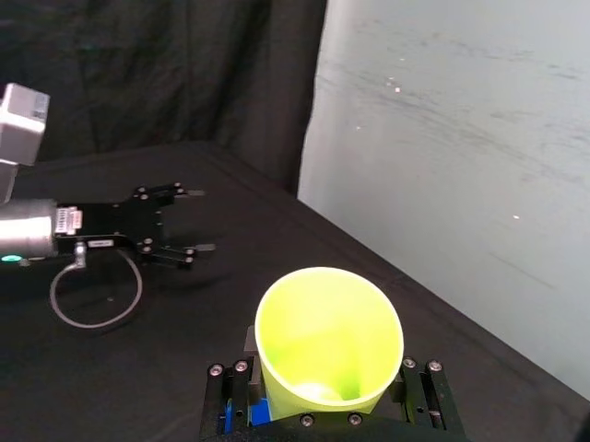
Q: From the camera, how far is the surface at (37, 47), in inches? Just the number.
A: 24
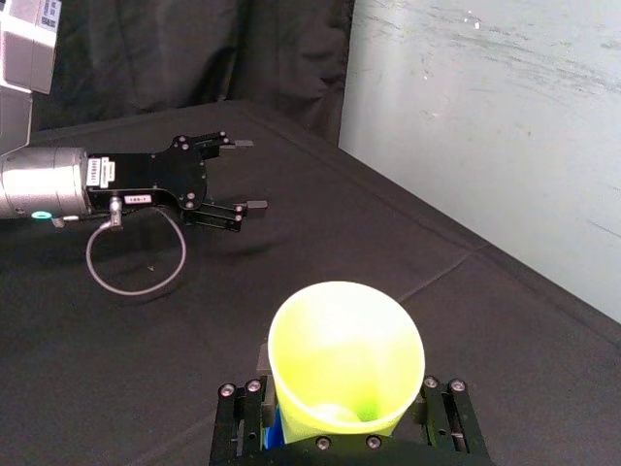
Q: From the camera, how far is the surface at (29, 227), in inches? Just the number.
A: 17
